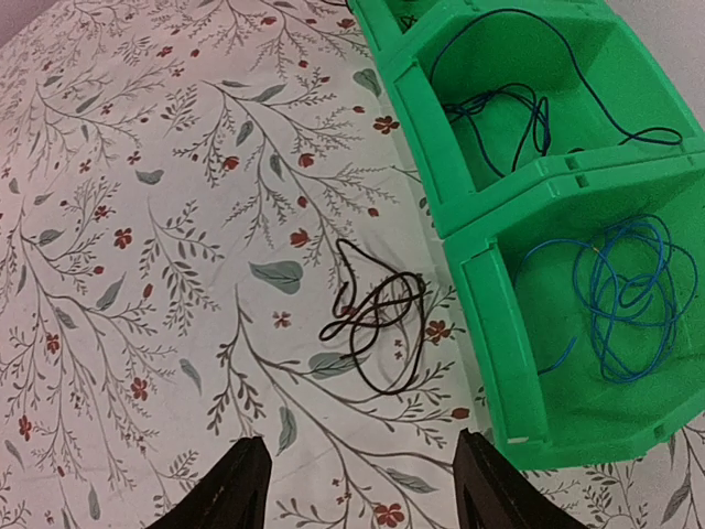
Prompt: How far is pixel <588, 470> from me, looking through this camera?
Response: It's 0.169m away.

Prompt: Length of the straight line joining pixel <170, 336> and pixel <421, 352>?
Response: I get 0.148m.

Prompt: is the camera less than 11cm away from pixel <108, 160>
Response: Nope

